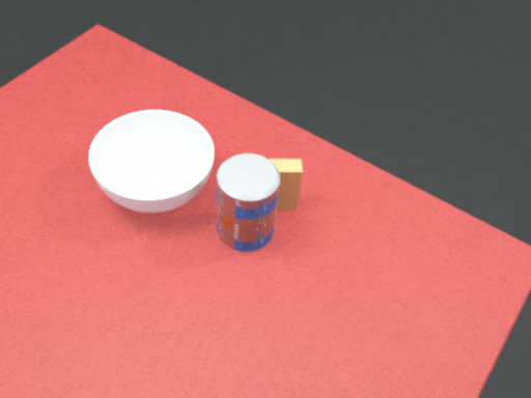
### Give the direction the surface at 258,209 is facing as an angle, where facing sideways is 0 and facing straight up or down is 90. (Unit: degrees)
0

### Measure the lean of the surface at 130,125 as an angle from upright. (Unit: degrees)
11

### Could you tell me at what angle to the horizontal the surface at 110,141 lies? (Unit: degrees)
74

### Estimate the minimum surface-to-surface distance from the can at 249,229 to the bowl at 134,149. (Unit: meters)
0.023

